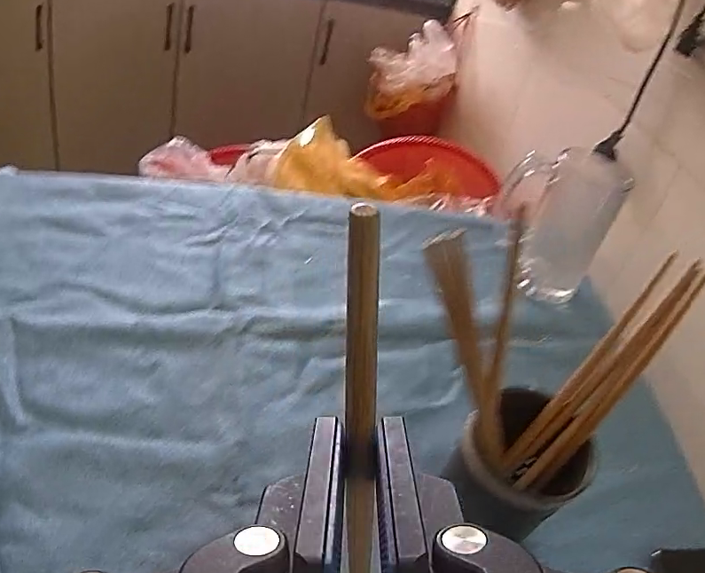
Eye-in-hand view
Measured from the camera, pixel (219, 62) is 1.35m away.
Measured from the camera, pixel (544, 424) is 0.31m away.
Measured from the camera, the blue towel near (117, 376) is 0.38m away.
